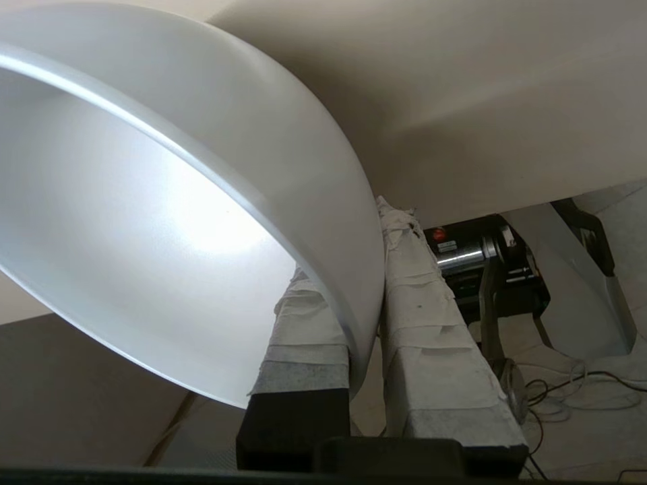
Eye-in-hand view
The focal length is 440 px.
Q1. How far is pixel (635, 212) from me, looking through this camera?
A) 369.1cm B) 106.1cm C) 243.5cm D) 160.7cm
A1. B

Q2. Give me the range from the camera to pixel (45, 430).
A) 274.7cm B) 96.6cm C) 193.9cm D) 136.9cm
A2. B

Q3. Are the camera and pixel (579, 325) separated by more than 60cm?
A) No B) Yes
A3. B

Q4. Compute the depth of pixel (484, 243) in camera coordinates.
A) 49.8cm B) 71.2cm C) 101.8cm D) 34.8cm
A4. C

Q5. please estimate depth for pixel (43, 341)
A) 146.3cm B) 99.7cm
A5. B

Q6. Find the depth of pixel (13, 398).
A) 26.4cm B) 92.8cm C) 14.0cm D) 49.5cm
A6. B

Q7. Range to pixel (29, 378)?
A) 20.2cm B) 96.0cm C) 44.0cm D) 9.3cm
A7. B

